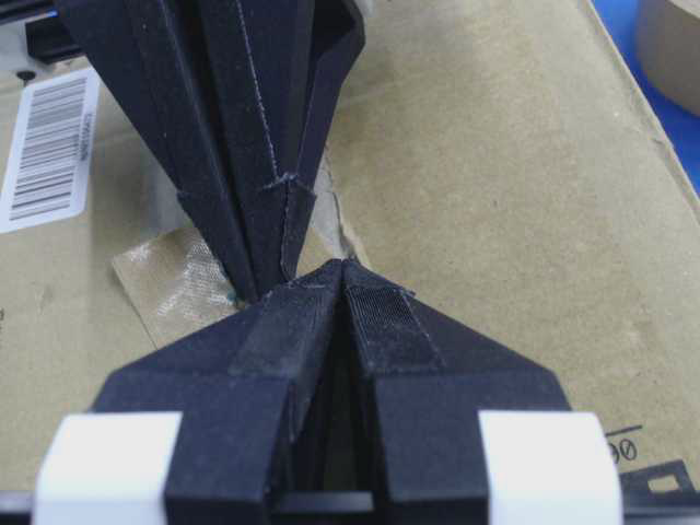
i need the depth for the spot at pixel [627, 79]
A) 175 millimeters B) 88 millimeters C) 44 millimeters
A
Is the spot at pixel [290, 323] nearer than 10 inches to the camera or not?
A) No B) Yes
B
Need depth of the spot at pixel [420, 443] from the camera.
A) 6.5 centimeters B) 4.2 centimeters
A
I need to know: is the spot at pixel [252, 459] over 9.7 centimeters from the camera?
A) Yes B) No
B
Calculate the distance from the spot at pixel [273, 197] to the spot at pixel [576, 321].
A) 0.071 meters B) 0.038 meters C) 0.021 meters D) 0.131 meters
A
